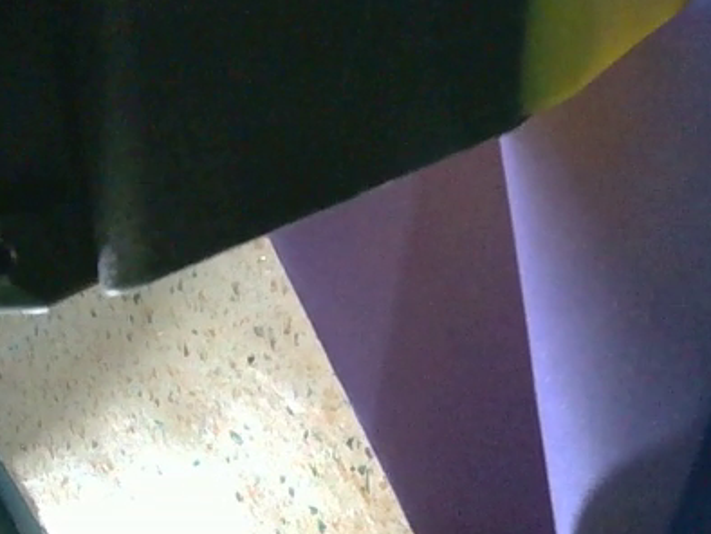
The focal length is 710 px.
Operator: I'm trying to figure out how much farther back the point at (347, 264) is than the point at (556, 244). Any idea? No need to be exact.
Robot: 3 cm
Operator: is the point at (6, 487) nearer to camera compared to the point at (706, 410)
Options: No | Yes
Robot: No
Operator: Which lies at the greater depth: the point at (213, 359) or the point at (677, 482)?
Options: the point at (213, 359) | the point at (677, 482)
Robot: the point at (213, 359)
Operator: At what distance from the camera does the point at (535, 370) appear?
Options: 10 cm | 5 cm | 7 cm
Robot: 10 cm
